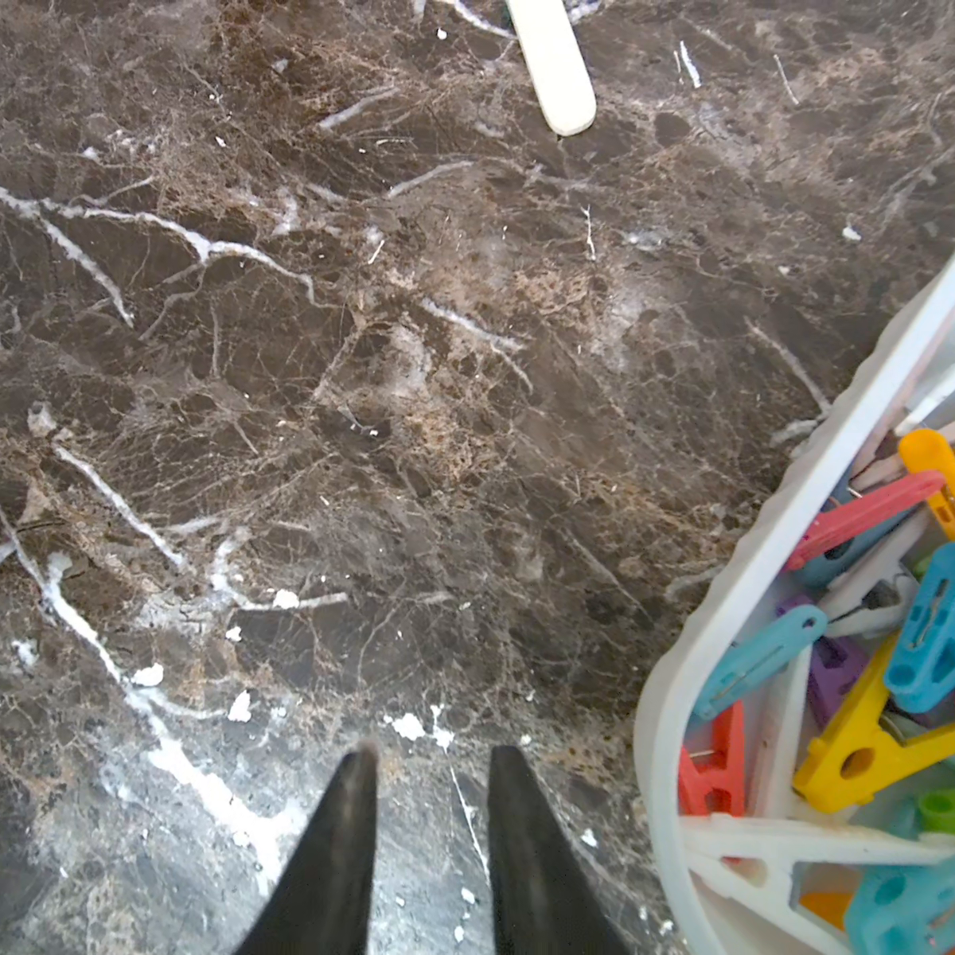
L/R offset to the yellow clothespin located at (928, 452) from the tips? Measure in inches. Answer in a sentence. Compared with the fingertips, the yellow clothespin located at (928, 452) sits off to the side by 6.2 inches to the right.
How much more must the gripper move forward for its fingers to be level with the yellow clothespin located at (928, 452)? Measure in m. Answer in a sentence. The remaining forward travel before the fingers are even with the yellow clothespin located at (928, 452) is 0.095 meters.
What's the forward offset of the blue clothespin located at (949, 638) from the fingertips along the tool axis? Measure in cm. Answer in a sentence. The approach-axis offset between the TCP and the blue clothespin located at (949, 638) is 5.6 centimeters.
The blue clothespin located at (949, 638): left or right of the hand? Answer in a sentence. In the photo, the blue clothespin located at (949, 638) is found to the right of the gripper.
